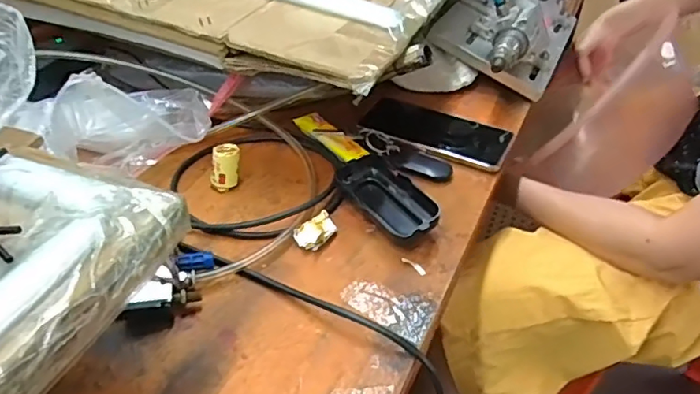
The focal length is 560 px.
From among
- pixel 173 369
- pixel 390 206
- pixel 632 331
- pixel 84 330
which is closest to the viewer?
pixel 84 330

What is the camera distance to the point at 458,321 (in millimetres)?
590

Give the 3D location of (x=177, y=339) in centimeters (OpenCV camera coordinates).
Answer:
(-12.8, 10.5, 41.5)

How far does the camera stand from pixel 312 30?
1.763 feet

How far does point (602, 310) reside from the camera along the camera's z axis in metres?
0.571

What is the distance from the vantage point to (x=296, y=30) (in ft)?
1.765

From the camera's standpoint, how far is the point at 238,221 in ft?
1.702

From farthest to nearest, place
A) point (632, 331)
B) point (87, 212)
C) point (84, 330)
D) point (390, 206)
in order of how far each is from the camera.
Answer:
point (632, 331) > point (390, 206) > point (87, 212) > point (84, 330)

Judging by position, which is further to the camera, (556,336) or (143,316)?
(556,336)

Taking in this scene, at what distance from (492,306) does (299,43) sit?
0.324 m

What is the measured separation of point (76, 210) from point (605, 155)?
0.847 metres

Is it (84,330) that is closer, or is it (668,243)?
(84,330)

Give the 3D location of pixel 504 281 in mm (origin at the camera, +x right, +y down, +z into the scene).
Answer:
(158, 86, 572)

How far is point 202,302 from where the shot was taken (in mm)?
442

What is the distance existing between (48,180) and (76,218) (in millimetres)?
38

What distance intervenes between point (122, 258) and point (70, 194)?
54 mm

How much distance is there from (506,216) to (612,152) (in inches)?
13.03

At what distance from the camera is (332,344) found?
0.412m

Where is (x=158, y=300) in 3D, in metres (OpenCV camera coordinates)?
(-0.141, 0.076, 0.411)

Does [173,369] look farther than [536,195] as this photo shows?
No

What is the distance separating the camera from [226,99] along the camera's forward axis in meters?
0.623

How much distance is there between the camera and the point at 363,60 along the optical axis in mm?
501

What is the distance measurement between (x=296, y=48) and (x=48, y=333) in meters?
0.341
